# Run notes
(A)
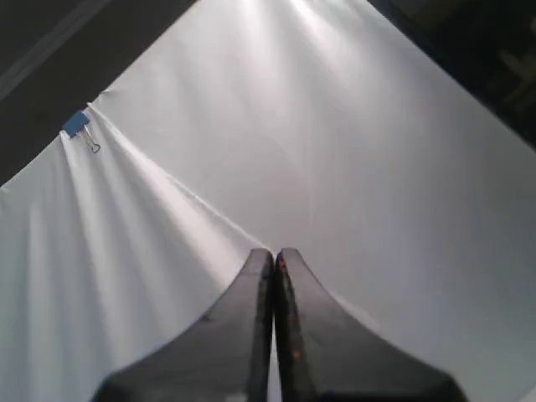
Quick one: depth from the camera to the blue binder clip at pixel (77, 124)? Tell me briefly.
82.1cm.
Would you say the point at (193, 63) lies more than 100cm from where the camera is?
No.
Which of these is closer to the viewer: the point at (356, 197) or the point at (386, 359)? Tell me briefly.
The point at (386, 359).
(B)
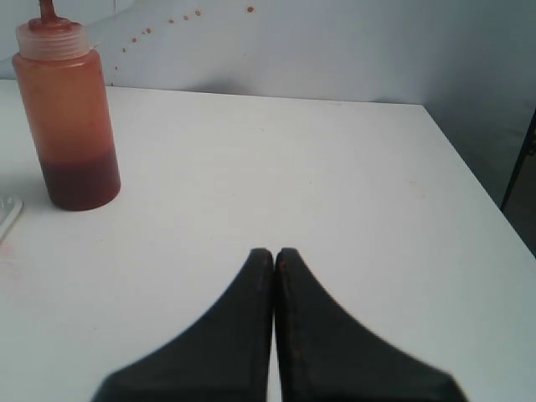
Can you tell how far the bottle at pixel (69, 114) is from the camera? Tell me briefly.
Roughly 35.7cm from the viewpoint.
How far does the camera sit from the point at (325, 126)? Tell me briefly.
Looks like 62.3cm.
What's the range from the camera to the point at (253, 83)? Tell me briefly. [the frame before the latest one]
It's about 77.0cm away.
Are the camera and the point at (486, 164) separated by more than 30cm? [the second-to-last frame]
Yes.
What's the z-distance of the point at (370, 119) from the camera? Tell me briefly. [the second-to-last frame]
It's 73.7cm away.
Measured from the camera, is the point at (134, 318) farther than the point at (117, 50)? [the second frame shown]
No.
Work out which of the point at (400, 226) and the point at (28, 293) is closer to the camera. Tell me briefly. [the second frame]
Going with the point at (28, 293).
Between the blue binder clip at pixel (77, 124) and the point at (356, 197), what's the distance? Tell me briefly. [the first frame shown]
Straight line: 56.0cm.
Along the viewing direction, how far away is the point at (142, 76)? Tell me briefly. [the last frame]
Estimated at 69.6cm.
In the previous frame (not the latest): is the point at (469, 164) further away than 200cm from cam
No.
